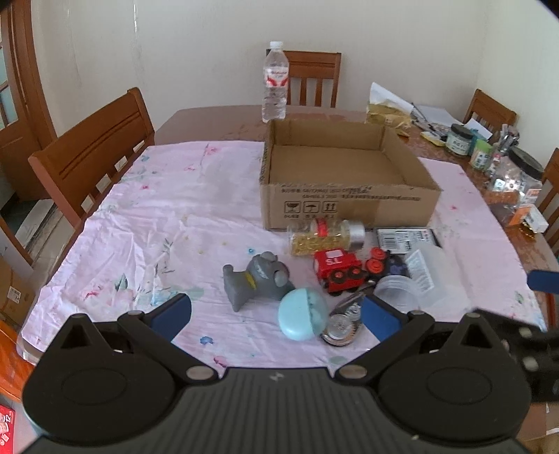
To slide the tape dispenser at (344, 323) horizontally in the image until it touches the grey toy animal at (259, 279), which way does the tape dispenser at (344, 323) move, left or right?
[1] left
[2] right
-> 1
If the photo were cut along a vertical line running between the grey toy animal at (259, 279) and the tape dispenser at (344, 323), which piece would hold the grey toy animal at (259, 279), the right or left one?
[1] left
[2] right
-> 1
